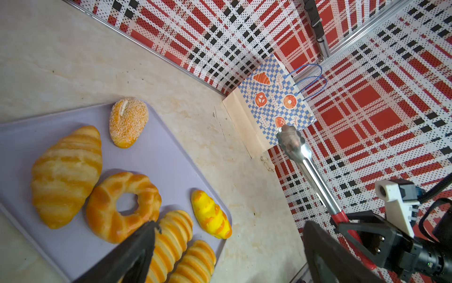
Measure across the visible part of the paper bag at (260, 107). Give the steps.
Physical size ≈ 27.8 cm
Opposite edges: (234, 124), (296, 86)
Size in pixels = √((296 - 234)² + (124 - 86)²) = 73 px
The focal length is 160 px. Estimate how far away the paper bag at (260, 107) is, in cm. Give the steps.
Distance from the camera = focal length × physical size / size in pixels = 160 × 27.8 / 73 = 60.9 cm
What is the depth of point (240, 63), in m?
0.722
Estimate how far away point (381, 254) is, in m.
0.272
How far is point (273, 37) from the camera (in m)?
0.649
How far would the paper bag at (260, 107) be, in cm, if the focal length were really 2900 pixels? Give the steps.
Distance from the camera = focal length × physical size / size in pixels = 2900 × 27.8 / 73 = 1104.4 cm
